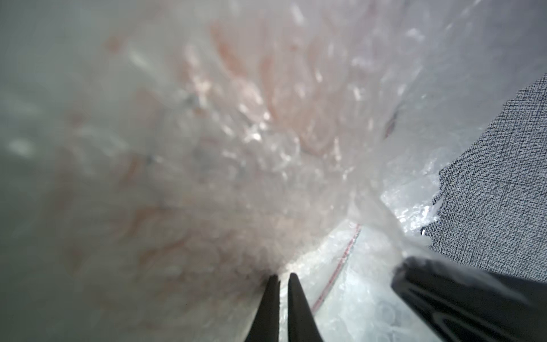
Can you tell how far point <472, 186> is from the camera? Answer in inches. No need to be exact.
21 in.
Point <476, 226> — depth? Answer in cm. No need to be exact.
54 cm.
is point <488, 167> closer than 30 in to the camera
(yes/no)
Yes.
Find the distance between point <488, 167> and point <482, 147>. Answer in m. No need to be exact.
0.05 m.
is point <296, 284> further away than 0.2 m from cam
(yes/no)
No.
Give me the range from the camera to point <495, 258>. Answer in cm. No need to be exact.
52 cm.
